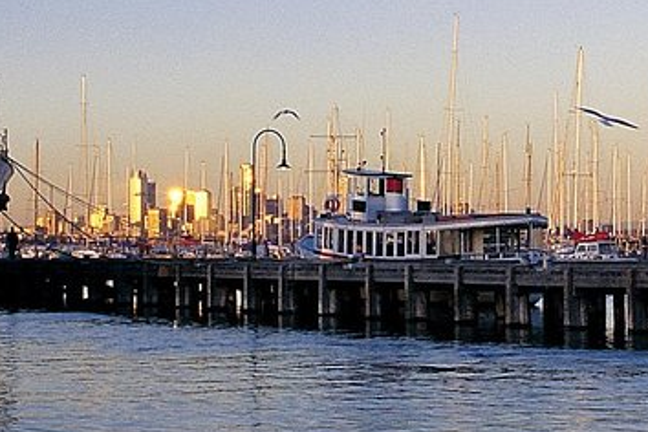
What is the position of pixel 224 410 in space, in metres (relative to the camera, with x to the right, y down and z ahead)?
(-2.19, 4.27, 36.47)

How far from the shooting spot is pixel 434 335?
2308 inches

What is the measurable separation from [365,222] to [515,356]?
24.9 metres

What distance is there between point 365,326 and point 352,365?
16.4 metres

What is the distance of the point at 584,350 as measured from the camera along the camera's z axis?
170ft

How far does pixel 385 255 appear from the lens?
7330 centimetres

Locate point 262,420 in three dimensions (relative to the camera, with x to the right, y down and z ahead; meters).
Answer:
(-1.30, 4.28, 34.99)

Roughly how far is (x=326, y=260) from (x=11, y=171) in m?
14.7

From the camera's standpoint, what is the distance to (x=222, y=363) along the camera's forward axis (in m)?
48.8

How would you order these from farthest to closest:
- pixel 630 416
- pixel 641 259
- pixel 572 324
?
1. pixel 641 259
2. pixel 572 324
3. pixel 630 416

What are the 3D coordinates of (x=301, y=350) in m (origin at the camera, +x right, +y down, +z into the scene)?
(-0.74, 4.30, 53.26)

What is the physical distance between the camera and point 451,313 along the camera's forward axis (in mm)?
68453

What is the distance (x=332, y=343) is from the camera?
5615 cm

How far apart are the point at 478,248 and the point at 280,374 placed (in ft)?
90.2

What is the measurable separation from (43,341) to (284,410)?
24463 mm

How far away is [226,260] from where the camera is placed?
77342 mm

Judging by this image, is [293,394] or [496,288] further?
[496,288]

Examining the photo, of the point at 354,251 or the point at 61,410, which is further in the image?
the point at 354,251

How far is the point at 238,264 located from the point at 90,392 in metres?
34.1

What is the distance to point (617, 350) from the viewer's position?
2035 inches

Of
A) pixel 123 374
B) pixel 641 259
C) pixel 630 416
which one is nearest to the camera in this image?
pixel 630 416

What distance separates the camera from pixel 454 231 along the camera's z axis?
71185 mm

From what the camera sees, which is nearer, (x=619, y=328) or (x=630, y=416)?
(x=630, y=416)
